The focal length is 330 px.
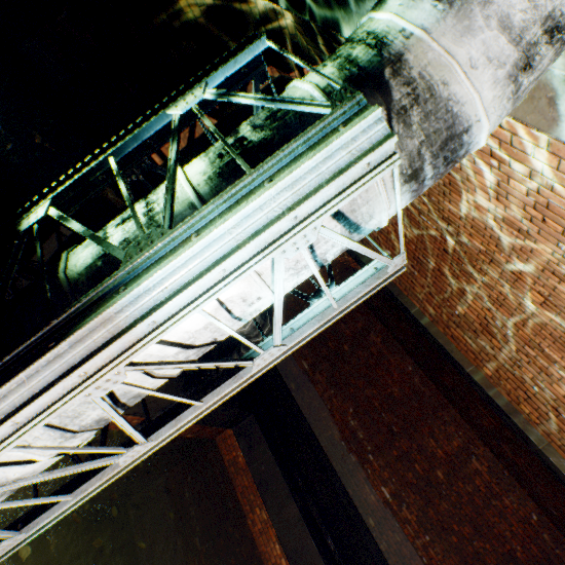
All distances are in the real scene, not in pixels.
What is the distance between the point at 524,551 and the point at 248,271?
10612 millimetres

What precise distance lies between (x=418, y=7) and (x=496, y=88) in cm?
34

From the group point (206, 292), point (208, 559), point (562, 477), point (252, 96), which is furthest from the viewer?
point (208, 559)

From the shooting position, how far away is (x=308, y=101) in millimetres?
900

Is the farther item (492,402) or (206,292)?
(492,402)

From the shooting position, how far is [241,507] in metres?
7.82

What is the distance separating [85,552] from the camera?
764 centimetres

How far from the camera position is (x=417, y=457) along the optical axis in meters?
8.90

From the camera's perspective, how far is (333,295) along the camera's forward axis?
4.82ft

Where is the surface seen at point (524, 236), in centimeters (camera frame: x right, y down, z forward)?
(205, -39, 278)

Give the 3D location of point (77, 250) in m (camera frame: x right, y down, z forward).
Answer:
(-0.71, -0.11, 1.15)

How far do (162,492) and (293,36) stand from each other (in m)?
10.2

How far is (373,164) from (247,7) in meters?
3.81

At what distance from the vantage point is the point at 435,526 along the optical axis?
814cm

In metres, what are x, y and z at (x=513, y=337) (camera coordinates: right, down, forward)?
(2.83, 0.67, 4.01)

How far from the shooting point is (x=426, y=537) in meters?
8.10

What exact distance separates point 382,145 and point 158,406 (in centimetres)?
623

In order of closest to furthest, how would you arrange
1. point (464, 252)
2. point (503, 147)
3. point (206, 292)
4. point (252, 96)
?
point (206, 292), point (252, 96), point (503, 147), point (464, 252)

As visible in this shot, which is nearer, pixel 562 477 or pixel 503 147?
pixel 503 147

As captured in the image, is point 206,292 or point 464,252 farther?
point 464,252

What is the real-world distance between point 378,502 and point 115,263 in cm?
1025

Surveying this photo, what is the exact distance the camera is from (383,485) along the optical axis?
8893mm

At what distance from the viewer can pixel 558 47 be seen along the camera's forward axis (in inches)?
39.7
